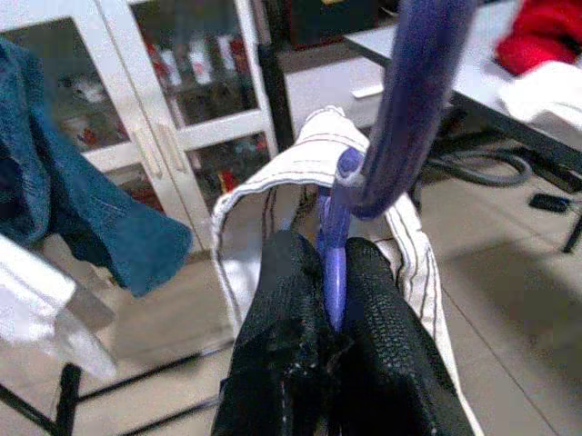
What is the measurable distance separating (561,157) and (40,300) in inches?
22.17

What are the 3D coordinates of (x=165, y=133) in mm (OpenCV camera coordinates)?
(-332, -209, 973)

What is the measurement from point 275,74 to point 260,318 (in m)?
0.58

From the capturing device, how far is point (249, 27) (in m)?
0.90

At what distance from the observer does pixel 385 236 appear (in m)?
0.10

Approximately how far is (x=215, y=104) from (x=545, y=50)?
786 mm

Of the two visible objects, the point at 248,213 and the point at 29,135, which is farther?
the point at 29,135

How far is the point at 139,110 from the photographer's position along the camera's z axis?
94.2 cm

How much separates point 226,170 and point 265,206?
99.6cm

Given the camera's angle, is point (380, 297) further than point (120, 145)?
No

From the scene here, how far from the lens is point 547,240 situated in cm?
108.9

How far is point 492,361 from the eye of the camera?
2.809 feet

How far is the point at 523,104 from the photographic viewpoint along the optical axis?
295 mm

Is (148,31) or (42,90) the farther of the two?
(148,31)

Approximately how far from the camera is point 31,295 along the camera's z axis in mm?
452

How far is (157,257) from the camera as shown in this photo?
52.8 cm

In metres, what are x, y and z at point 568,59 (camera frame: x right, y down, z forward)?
(0.256, -0.141, 0.340)
